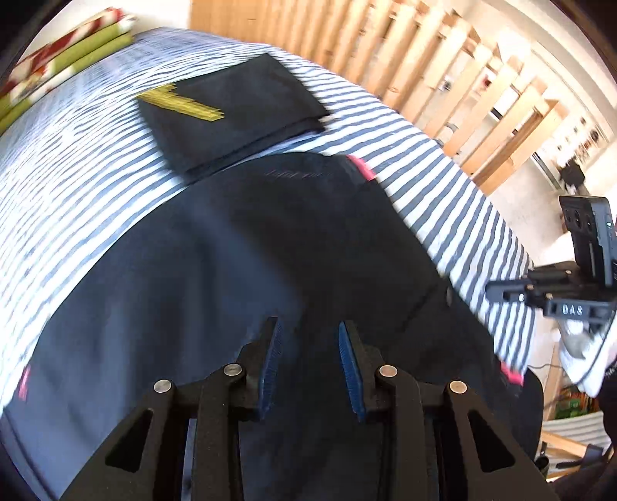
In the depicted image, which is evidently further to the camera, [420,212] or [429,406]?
[420,212]

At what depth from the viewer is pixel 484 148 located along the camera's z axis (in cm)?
33.9

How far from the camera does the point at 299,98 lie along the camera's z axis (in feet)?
1.067

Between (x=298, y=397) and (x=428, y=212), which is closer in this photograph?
(x=298, y=397)

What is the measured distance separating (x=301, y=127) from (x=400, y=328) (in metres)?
0.299

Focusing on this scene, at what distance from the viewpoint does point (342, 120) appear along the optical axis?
0.347m

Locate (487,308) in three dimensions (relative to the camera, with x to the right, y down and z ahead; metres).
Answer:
(0.254, 0.066, 0.267)

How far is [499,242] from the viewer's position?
1.058ft

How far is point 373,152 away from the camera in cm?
32.4

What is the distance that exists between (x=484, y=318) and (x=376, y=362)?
0.938 feet

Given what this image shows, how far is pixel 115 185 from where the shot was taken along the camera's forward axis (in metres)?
0.237

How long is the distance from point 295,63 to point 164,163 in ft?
1.413

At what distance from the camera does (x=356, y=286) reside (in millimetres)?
231

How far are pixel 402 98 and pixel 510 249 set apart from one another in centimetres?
38.4

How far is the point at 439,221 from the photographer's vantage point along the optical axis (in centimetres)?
29.8

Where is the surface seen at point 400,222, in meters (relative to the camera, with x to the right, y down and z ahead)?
(0.112, -0.049, 0.276)

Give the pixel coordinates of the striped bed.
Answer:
(95,162)

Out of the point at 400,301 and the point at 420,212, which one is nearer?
the point at 400,301
